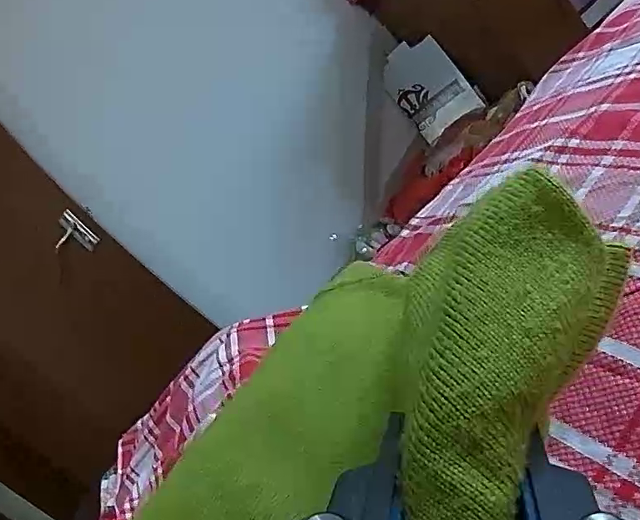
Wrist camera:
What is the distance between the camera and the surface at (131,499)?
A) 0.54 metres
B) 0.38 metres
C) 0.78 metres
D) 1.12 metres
A)
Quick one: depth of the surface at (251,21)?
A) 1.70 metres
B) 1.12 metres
A)
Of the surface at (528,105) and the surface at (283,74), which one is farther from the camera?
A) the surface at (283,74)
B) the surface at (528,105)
A)
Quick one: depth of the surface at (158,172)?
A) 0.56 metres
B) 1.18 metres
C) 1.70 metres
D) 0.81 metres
C)
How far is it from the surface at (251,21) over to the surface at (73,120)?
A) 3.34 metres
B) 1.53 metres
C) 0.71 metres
C)
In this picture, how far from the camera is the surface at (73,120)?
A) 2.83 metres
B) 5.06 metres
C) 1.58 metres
C)
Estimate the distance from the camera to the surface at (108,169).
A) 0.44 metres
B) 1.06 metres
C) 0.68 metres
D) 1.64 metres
D)
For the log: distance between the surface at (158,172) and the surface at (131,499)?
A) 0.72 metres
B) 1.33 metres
B)
